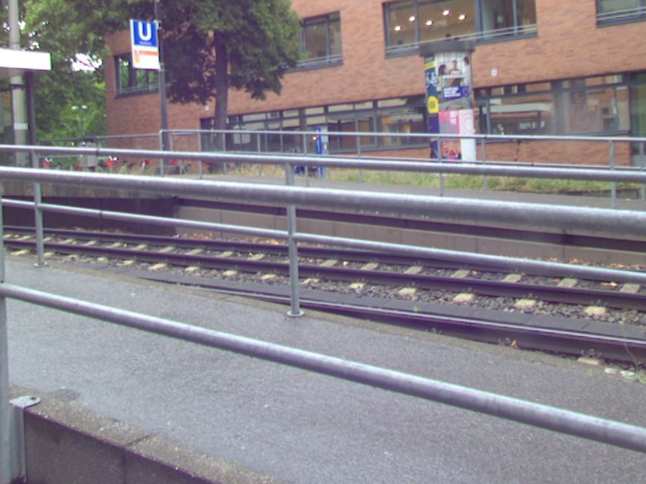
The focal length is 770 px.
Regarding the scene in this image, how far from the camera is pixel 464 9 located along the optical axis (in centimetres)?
3242

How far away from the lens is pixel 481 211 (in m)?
11.3

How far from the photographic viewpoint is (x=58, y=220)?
55.4ft

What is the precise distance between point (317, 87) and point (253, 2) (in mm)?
9644

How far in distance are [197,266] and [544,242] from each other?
15.7ft

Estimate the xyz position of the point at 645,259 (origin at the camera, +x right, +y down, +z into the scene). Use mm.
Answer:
(3982, 182, 10193)

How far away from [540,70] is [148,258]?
20.1 m

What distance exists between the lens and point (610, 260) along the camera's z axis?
10399mm

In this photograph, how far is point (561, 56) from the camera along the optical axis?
88.8ft

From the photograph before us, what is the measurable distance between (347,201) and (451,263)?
99.8 inches

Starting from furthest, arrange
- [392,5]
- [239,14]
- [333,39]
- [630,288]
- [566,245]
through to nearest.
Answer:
1. [333,39]
2. [392,5]
3. [239,14]
4. [566,245]
5. [630,288]

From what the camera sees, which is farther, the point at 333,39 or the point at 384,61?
the point at 333,39

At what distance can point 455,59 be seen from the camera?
2236 cm

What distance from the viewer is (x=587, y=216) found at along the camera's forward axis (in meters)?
10.5

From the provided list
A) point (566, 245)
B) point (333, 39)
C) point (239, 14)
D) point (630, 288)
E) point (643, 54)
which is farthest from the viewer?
point (333, 39)

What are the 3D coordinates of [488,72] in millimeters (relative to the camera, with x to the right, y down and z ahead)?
(5979, -6034, 28550)

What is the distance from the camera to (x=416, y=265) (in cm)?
1065

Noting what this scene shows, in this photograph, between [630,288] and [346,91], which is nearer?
[630,288]

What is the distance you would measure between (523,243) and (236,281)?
406 cm

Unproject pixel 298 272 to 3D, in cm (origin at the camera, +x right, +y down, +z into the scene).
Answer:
(-33, 36, 992)

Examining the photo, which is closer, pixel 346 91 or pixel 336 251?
pixel 336 251

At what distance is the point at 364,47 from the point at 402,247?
816 inches

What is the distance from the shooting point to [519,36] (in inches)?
1107
